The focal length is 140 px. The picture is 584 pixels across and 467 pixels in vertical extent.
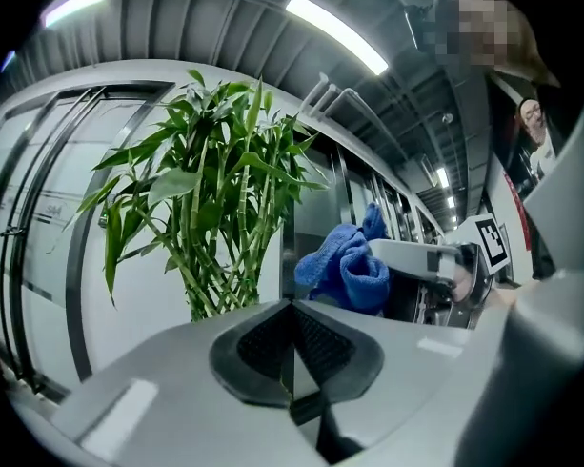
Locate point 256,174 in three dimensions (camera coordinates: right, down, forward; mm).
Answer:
(-98, -163, 375)

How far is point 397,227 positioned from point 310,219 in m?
1.930

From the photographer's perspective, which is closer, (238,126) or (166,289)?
(238,126)

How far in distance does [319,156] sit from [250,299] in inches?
62.21

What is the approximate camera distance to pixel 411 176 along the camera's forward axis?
259.2 centimetres

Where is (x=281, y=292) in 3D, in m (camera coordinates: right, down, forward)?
(-0.061, 0.345, 0.809)

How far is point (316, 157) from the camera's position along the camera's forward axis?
1.439m

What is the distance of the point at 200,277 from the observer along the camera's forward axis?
28.4 centimetres

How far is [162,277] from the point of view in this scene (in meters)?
0.511

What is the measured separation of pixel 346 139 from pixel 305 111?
73.0cm

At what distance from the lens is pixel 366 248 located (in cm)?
12.9

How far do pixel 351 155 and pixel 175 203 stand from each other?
6.629 ft

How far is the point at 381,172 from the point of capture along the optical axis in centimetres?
217.8

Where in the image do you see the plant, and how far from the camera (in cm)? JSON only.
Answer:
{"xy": [213, 209], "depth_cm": 24.4}

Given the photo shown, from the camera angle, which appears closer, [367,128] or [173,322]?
[173,322]

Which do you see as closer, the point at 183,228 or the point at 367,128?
the point at 183,228

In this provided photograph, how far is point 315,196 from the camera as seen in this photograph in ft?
4.102

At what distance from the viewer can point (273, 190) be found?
0.387m

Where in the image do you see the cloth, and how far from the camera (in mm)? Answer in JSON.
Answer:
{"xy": [345, 268], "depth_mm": 116}
